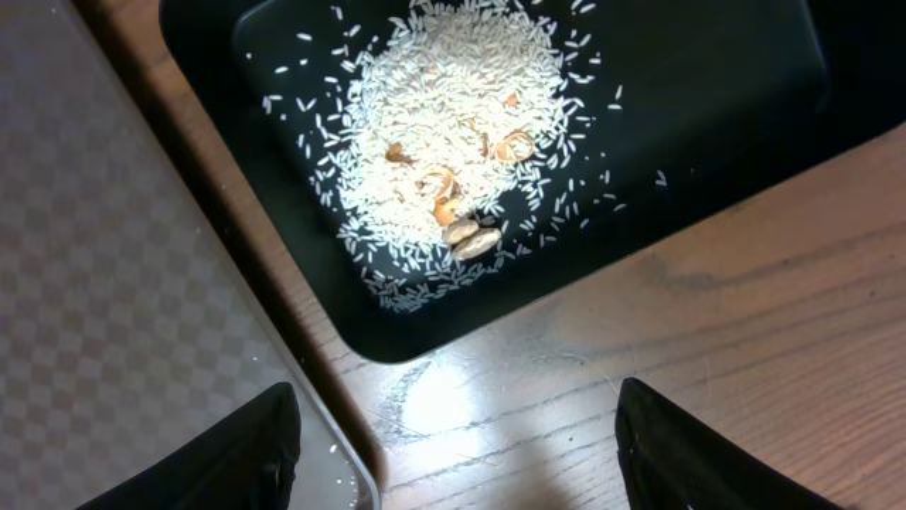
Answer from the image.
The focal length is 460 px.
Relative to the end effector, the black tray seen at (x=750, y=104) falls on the right.
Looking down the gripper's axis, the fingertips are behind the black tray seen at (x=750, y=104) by 16.0 cm.
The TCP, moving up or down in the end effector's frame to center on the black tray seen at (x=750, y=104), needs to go 4.5 cm up.
